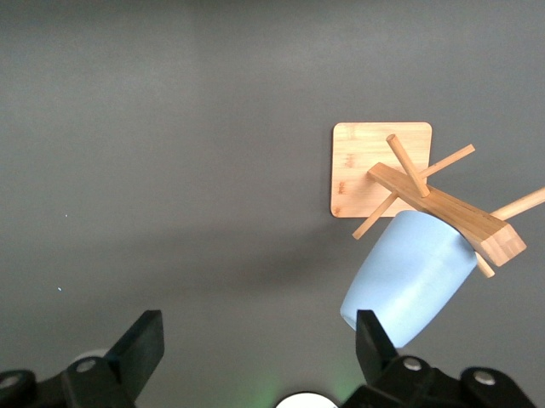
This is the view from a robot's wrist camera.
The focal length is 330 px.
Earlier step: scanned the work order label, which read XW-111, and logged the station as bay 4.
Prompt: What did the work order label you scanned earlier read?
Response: XW-111

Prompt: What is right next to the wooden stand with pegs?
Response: A light blue cup is right next to the wooden stand's pegs.

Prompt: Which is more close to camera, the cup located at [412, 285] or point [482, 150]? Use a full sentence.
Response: Of the cup located at [412, 285] and point [482, 150], the shallower in depth is the cup located at [412, 285].

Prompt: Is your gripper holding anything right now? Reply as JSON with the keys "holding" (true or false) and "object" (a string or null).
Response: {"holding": false, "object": null}

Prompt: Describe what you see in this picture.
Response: A wooden stand with several pegs and a light blue cup are seen from above on a plain grey surface, with two black gripper fingers at the bottom edge.

